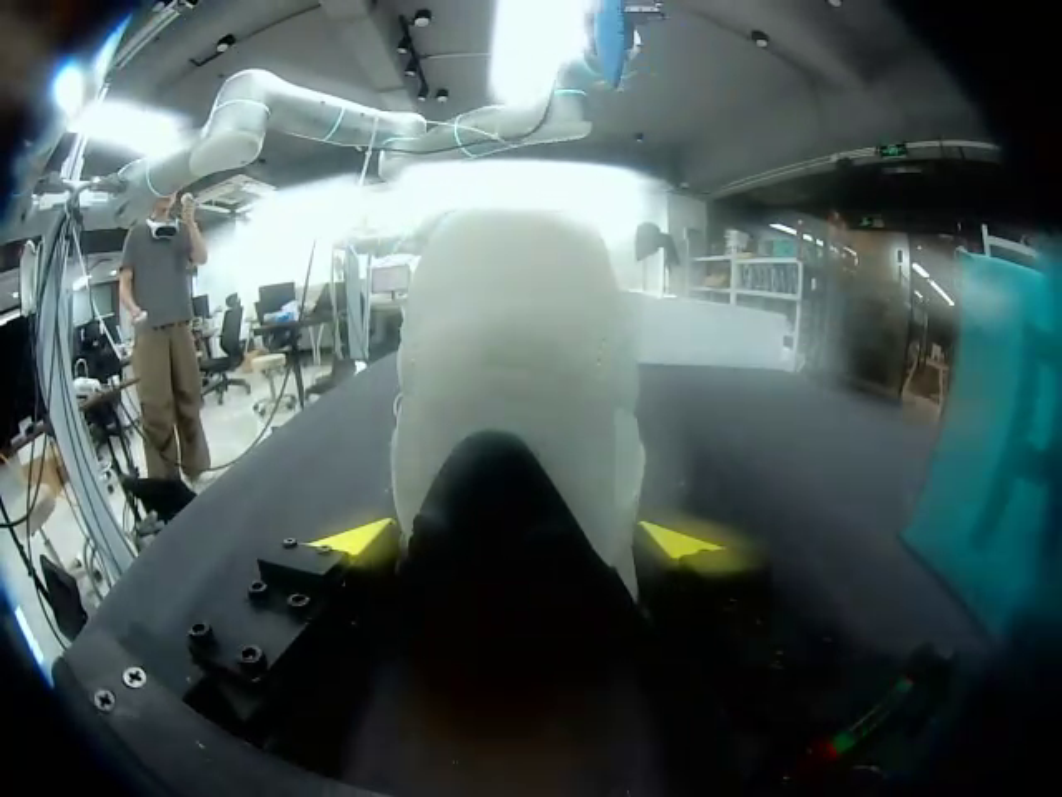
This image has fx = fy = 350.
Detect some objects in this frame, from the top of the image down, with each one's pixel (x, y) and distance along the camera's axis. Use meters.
- computer monitor: [272, 298], 3.893 m
- black office chair: [229, 359], 2.871 m

